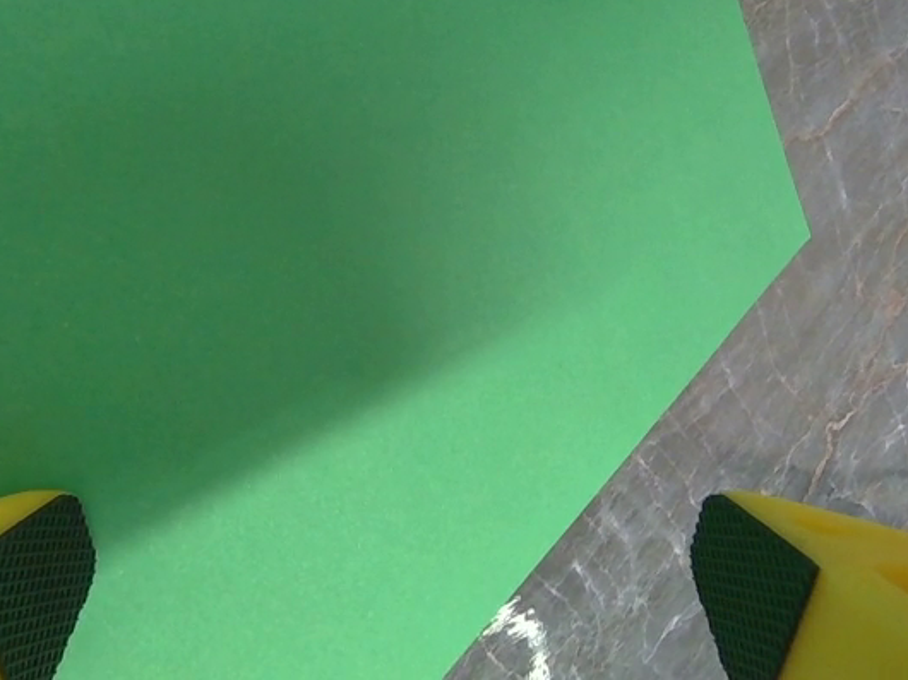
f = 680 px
TCP vertical move in camera frame for the paper at (269, 202): up
axial distance tip to the paper at (269, 202) (inches): 1.0
lateral move to align with the paper at (269, 202) (inches): 0.7 to the left
